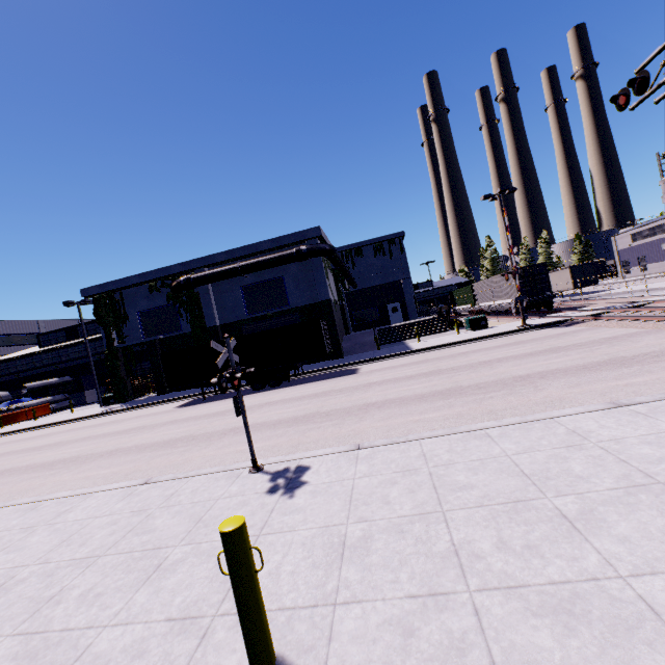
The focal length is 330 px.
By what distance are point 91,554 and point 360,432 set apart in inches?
227

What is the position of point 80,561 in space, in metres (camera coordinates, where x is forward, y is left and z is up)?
(4.91, 3.72, -3.38)

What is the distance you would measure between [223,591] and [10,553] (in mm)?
4803

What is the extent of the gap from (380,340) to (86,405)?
34.5 meters

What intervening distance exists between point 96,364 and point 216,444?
39458mm

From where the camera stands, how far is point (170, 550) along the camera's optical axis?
15.4ft

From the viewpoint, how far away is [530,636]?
2494 millimetres

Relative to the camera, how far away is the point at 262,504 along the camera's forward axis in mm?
5441

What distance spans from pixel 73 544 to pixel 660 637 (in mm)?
7391

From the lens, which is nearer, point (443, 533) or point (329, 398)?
point (443, 533)

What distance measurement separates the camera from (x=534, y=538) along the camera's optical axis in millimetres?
3441

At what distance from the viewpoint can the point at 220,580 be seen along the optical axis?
151 inches

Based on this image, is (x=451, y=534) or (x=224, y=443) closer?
(x=451, y=534)

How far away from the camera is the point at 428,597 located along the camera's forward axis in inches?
119

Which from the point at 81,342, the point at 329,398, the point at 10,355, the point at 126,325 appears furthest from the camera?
the point at 10,355

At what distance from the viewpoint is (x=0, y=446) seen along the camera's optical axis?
21.1 metres

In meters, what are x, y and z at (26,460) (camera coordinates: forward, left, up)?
(14.65, 13.48, -5.65)

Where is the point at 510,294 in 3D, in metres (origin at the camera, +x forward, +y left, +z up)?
(28.78, -15.42, 3.28)

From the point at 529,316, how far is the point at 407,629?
28.2 metres

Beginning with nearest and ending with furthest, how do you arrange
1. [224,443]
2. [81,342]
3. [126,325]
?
[224,443] → [126,325] → [81,342]

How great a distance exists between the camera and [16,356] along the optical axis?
4222 cm

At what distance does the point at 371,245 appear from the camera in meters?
56.3

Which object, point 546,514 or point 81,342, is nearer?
point 546,514
